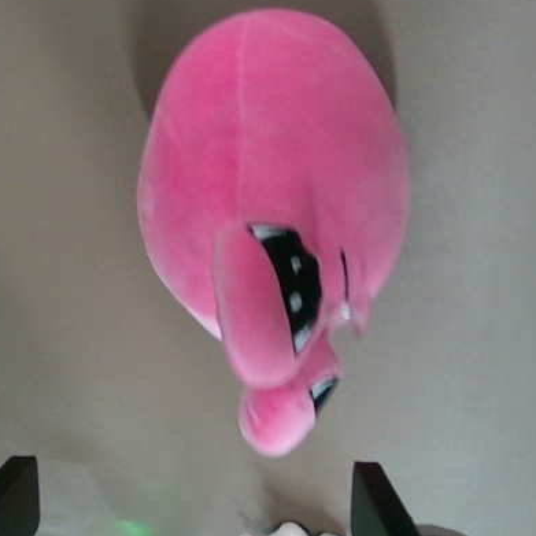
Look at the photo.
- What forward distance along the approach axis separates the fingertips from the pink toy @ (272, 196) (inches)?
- About 2.3 in
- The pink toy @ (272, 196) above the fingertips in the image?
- Yes
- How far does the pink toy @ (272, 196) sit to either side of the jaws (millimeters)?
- Right: 28 mm
